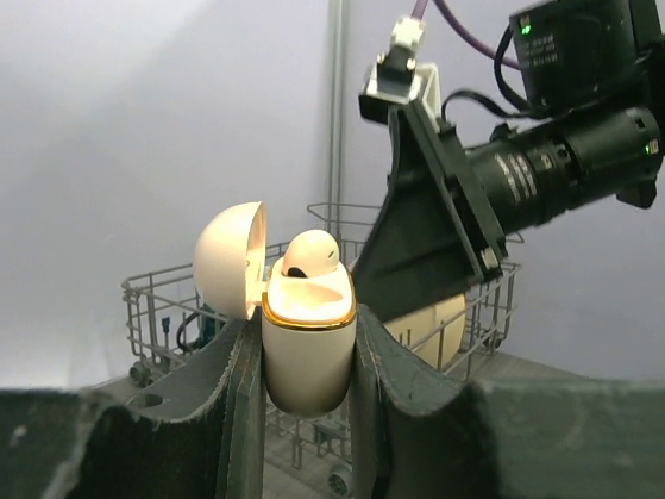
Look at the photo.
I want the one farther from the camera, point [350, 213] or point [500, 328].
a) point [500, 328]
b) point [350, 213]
b

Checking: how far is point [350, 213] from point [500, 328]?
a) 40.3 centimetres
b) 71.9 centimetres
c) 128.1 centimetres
a

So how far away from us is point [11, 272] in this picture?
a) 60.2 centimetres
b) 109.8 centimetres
a

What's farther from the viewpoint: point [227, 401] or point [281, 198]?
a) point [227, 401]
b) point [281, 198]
b

